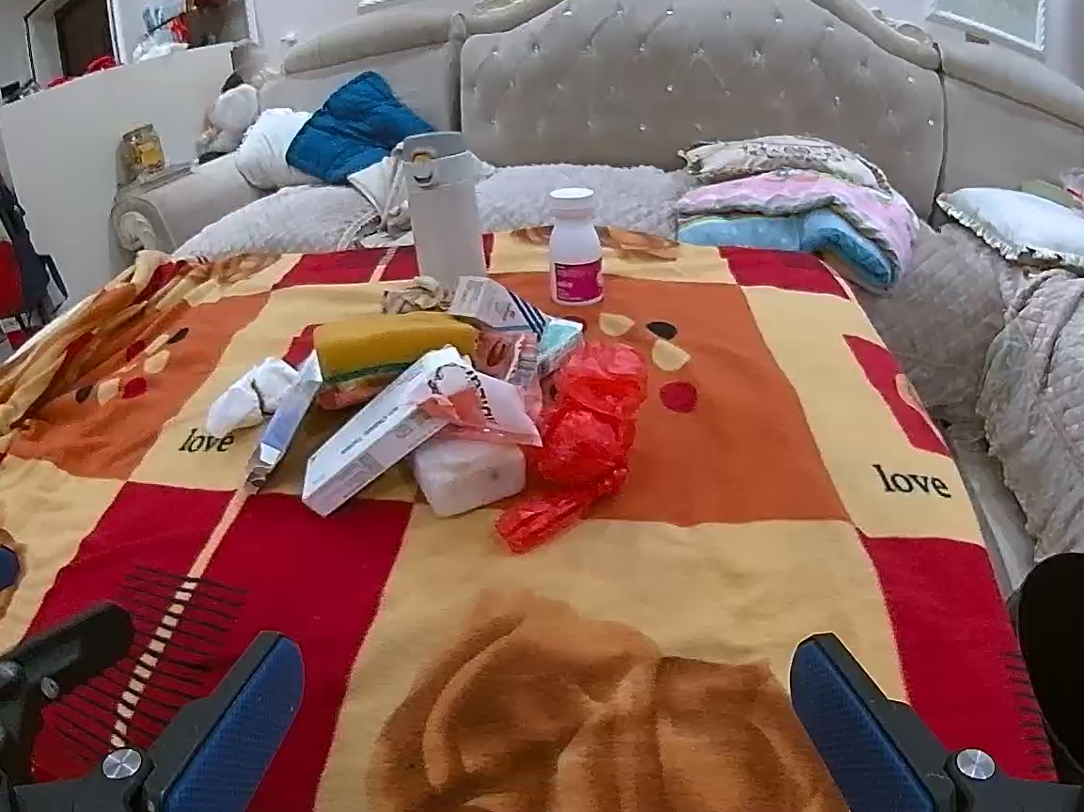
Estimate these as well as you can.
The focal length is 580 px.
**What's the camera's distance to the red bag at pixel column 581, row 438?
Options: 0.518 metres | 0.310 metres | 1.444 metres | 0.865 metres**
0.310 metres

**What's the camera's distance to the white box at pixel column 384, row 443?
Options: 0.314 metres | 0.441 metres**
0.314 metres

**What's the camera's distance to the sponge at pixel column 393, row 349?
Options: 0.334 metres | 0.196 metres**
0.334 metres

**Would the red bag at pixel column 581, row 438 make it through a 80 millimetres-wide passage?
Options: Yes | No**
Yes

